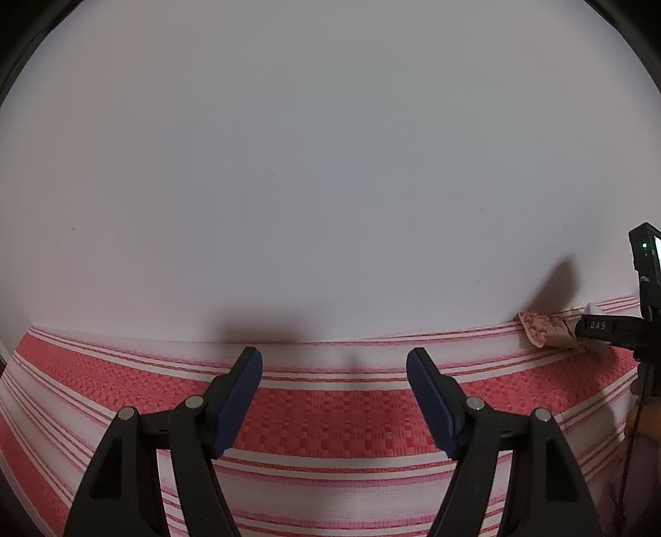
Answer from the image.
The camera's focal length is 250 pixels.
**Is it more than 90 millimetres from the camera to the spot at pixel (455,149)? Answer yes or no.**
Yes

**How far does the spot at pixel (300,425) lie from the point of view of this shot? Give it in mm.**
143 millimetres

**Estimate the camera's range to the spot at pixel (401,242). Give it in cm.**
16.3 centimetres

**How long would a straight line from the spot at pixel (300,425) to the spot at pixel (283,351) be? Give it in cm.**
6.6 centimetres

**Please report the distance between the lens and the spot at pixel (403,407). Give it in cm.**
14.9 centimetres

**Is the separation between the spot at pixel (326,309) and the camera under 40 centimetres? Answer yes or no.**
Yes

